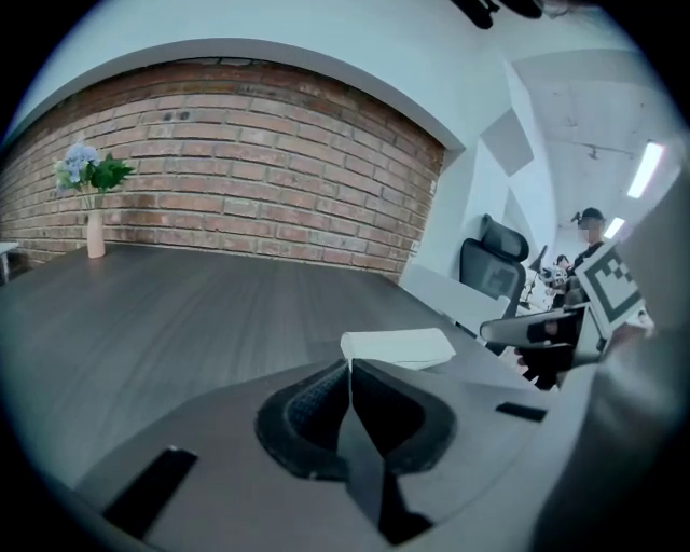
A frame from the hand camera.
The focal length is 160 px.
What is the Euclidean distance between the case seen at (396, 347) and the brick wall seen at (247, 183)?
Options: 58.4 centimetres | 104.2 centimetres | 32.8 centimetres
58.4 centimetres
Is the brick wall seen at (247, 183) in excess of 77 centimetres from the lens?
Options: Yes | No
No
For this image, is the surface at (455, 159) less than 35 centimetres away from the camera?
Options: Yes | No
No
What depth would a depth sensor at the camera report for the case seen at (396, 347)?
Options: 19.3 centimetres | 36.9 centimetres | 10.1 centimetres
19.3 centimetres
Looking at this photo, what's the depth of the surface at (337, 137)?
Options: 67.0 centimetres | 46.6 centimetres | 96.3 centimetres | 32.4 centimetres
46.6 centimetres
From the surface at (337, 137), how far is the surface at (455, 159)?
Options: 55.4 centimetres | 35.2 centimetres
55.4 centimetres
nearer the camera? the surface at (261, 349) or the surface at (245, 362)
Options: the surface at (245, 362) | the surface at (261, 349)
the surface at (245, 362)
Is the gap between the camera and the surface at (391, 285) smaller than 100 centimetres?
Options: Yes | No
Yes
